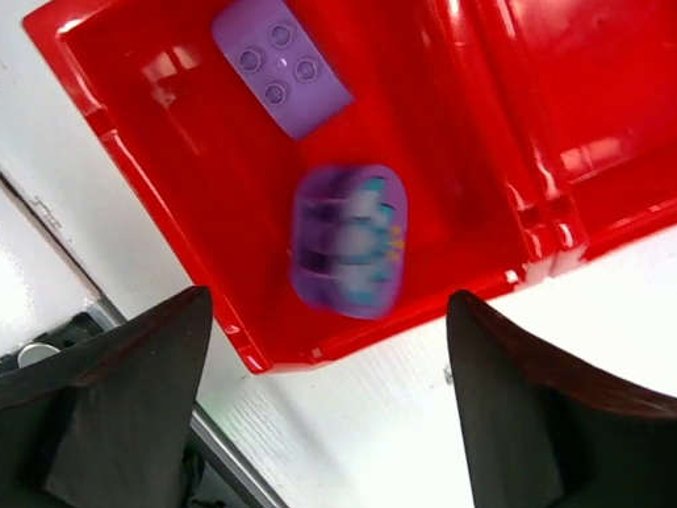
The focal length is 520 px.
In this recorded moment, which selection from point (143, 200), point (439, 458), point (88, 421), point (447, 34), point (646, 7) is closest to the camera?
point (88, 421)

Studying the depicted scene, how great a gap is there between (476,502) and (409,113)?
0.162 m

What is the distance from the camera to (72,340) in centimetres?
28.4

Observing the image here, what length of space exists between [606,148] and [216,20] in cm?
17.9

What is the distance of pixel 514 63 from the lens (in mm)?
147

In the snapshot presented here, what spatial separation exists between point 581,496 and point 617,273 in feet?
0.737

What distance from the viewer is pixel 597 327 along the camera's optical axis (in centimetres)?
27.3

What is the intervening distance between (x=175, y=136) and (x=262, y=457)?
0.212 meters

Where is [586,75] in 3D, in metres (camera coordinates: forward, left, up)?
(0.218, -0.108, 0.077)

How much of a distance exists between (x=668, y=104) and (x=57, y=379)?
0.251 metres

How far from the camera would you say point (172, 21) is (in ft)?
0.669

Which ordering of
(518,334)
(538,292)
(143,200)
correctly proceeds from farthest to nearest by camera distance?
1. (538,292)
2. (143,200)
3. (518,334)

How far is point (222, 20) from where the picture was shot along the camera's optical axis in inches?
7.92

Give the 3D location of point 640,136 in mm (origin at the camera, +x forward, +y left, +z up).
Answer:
(227, -137, 53)

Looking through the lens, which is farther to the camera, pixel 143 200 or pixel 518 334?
pixel 143 200

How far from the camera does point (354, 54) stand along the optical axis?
21.8 cm

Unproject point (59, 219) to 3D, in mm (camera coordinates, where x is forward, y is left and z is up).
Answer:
(259, 141, 18)

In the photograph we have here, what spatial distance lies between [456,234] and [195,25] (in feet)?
0.492

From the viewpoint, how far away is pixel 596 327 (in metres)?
0.273

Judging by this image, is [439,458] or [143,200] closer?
[143,200]

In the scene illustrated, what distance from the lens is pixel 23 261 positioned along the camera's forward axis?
266 millimetres

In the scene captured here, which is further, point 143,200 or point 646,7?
point 646,7

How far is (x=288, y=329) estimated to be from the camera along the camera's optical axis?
22.1 centimetres
